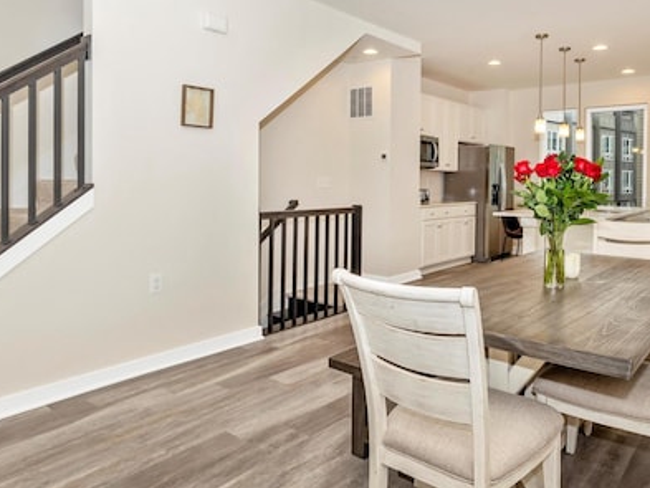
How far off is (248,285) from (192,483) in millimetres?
1815

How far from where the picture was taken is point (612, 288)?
213cm

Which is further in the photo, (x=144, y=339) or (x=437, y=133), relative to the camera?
(x=437, y=133)

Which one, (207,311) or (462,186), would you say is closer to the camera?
(207,311)

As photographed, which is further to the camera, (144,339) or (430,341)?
(144,339)

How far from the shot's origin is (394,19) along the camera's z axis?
4.35 meters

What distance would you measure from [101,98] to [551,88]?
245 inches

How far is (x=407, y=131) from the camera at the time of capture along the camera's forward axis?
553cm

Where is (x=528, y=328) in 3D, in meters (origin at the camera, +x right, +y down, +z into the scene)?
(0.66, 0.27, 1.61)

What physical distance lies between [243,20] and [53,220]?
1.82 m

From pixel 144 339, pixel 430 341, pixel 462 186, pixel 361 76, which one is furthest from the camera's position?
pixel 462 186

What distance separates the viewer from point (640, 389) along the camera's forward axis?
172 centimetres

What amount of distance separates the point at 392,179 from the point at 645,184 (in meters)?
3.65

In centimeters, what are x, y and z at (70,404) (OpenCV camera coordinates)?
(-132, 83, 296)

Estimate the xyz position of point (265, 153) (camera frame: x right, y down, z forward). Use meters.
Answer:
(-0.57, -0.93, 5.15)

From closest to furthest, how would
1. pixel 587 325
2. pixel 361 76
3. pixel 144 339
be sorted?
pixel 587 325 < pixel 144 339 < pixel 361 76

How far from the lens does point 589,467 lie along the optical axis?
2126 mm

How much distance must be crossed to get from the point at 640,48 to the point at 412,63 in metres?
2.44

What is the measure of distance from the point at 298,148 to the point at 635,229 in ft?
11.1

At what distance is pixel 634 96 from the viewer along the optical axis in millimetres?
6250

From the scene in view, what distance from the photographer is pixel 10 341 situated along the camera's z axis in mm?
2840

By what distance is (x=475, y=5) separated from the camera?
3.89 meters

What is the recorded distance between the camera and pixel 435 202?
7106 mm
